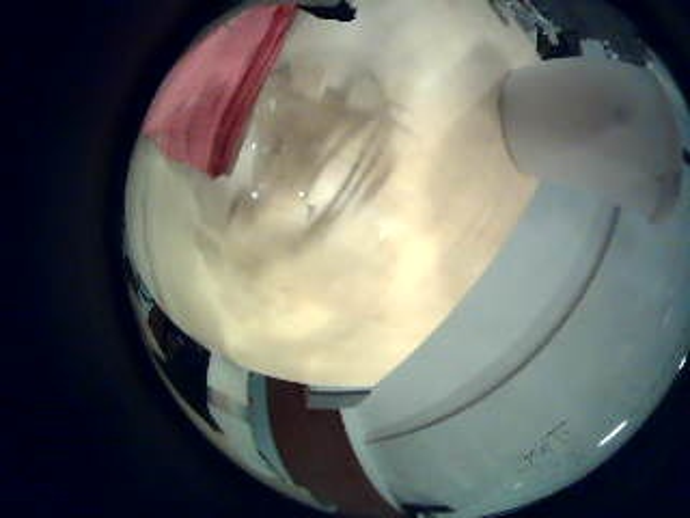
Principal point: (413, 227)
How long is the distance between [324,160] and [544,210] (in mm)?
768

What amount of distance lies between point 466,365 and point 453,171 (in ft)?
2.532

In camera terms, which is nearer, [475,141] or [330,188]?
[330,188]

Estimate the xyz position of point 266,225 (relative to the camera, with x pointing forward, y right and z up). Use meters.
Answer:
(0.106, -0.126, 0.002)

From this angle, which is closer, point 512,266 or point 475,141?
point 475,141

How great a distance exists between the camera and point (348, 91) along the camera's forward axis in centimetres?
9.6

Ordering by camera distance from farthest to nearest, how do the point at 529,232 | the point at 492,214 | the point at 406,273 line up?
the point at 529,232
the point at 492,214
the point at 406,273

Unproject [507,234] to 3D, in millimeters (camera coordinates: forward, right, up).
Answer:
(250, 158, -10)

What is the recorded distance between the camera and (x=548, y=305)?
1.431 ft

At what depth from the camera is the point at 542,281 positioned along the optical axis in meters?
0.485

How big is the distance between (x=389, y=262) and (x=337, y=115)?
14.6 centimetres

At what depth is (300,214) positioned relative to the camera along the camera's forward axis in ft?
0.385

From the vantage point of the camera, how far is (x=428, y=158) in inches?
5.72

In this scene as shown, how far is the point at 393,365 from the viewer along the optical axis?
10.95 inches

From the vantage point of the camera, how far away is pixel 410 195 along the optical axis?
0.500 ft

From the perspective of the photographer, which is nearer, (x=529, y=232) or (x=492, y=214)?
(x=492, y=214)

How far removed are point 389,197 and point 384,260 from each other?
67mm

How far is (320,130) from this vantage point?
0.329 ft

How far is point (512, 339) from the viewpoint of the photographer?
47.5cm

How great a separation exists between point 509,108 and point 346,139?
0.579ft

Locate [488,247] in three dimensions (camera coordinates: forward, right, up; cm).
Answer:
(23.8, 11.6, -3.0)

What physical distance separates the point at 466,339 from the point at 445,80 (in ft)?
2.656

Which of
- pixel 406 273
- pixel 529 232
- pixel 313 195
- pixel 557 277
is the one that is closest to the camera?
pixel 313 195
